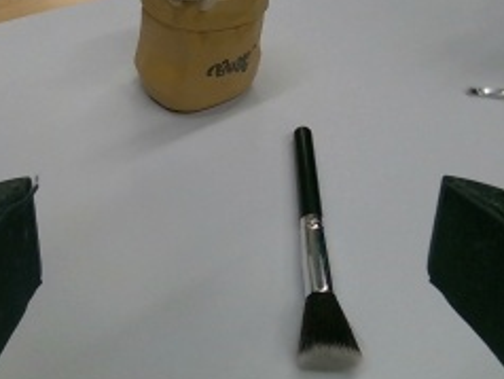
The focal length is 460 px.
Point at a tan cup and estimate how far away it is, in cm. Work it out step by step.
Position in the image: (198, 60)
Edge pixels: (140, 27), (259, 37)
Apparent span = sqrt((259 - 140)**2 + (37 - 27)**2) = 119 px
Real span ~ 7.4 cm
Depth = focal length * real span / apparent span = 460 * 7.4 / 119 = 28.6 cm
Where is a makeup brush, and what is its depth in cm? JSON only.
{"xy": [327, 346], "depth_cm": 18.2}
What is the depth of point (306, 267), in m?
0.22
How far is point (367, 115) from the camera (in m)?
0.31
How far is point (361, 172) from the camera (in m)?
0.27
